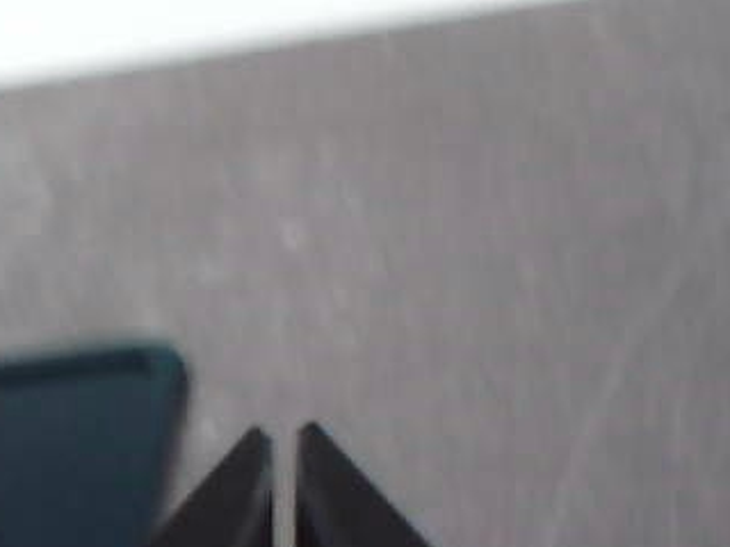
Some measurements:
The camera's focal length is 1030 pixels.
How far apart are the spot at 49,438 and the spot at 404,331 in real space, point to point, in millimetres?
149 millimetres
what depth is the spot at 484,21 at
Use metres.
0.730 metres
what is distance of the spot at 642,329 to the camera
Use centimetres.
41.3 centimetres
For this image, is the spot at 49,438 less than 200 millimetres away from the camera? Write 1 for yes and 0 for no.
0
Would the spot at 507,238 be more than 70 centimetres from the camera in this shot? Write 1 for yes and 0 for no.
0
